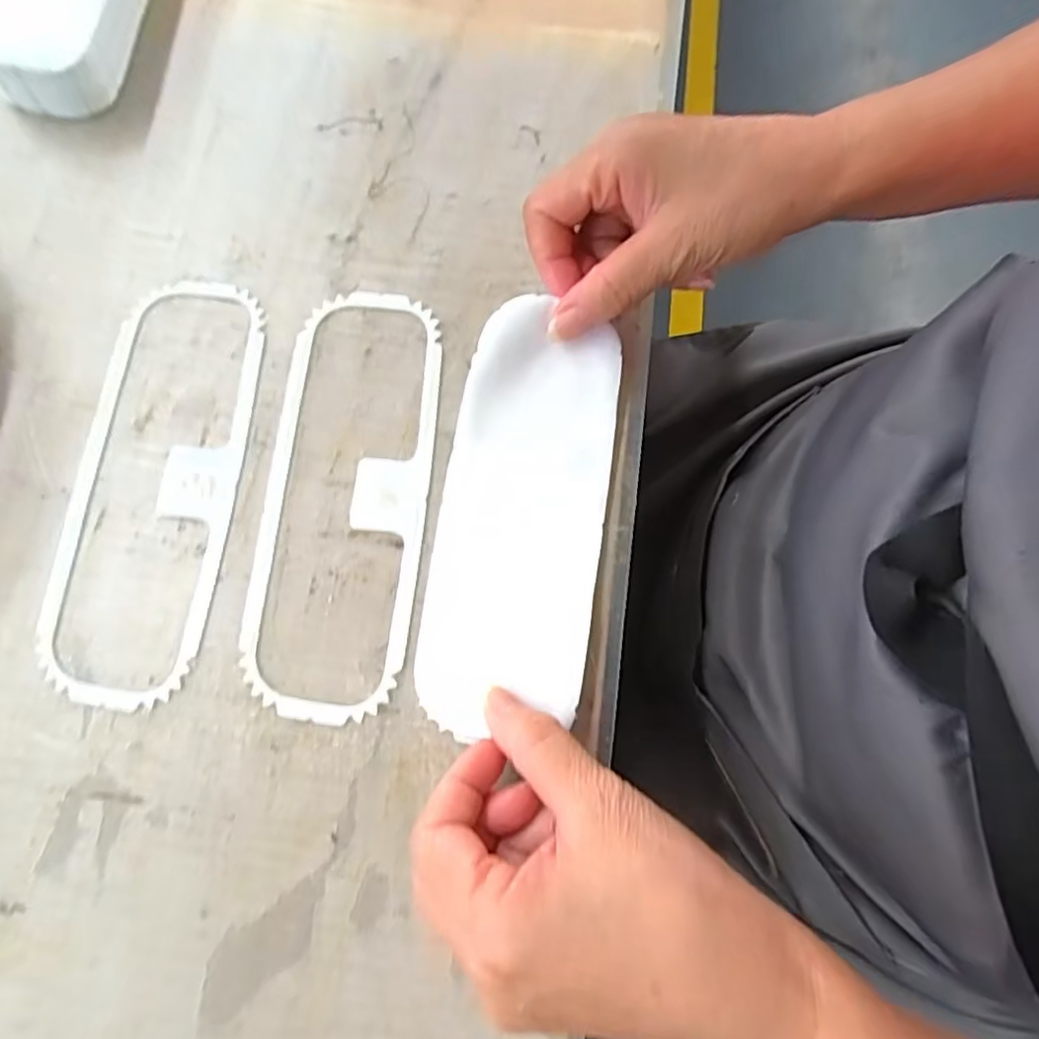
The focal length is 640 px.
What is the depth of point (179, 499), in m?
0.279
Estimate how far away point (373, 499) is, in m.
0.280
